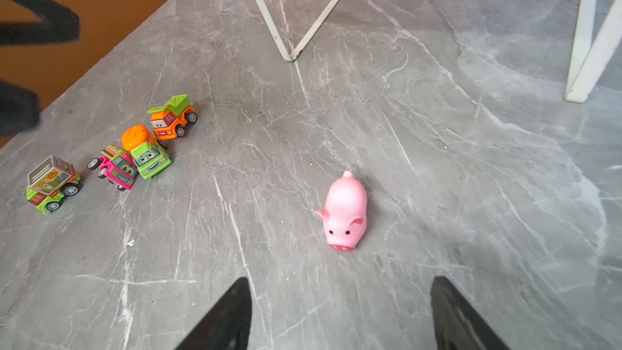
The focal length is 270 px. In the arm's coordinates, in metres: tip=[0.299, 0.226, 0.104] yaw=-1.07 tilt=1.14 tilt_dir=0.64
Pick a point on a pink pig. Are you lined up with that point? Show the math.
Pink pig: pixel (343, 215)
Where the gripper would land if it went straight down: (380, 317)
Error right in the image ~ -0.016 m
Error up in the image ~ 0.053 m
Image right, in the arm's axes = (cos(yaw), sin(yaw)) = (cos(-1.07), sin(-1.07)) = (0.480, -0.877)
Image up, in the arm's axes = (-sin(yaw), cos(yaw)) = (0.877, 0.480)
Move = error right * image right + error up * image up = -0.016 * (0.480, -0.877) + 0.053 * (0.877, 0.480) = (0.039, 0.039) m
Target = tip + move = (0.299, 0.226) + (0.039, 0.039) = (0.338, 0.265) m
Distance to move = sqrt(0.039**2 + 0.039**2) = 0.055 m
Lined up (within 0.02 m)? 0.055 >= 0.02, so no
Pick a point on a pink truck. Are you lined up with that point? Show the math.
Pink truck: pixel (116, 164)
Where the gripper would land if it went straight down: (380, 317)
Error right in the image ~ -0.260 m
Error up in the image ~ 0.132 m
Image right, in the arm's axes = (cos(yaw), sin(yaw)) = (cos(-1.07), sin(-1.07)) = (0.480, -0.877)
Image up, in the arm's axes = (-sin(yaw), cos(yaw)) = (0.877, 0.480)
Move = error right * image right + error up * image up = -0.260 * (0.480, -0.877) + 0.132 * (0.877, 0.480) = (-0.009, 0.291) m
Target = tip + move = (0.299, 0.226) + (-0.009, 0.291) = (0.290, 0.517) m
Distance to move = sqrt((-0.009)**2 + 0.291**2) = 0.291 m
Lined up (within 0.02 m)? 0.291 >= 0.02, so no
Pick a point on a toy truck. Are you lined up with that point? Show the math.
Toy truck: pixel (54, 179)
Where the gripper would land if it went straight down: (380, 317)
Error right in the image ~ -0.345 m
Error up in the image ~ 0.130 m
Image right, in the arm's axes = (cos(yaw), sin(yaw)) = (cos(-1.07), sin(-1.07)) = (0.480, -0.877)
Image up, in the arm's axes = (-sin(yaw), cos(yaw)) = (0.877, 0.480)
Move = error right * image right + error up * image up = -0.345 * (0.480, -0.877) + 0.130 * (0.877, 0.480) = (-0.052, 0.365) m
Target = tip + move = (0.299, 0.226) + (-0.052, 0.365) = (0.247, 0.591) m
Distance to move = sqrt((-0.052)**2 + 0.365**2) = 0.369 m
Lined up (within 0.02 m)? 0.369 >= 0.02, so no
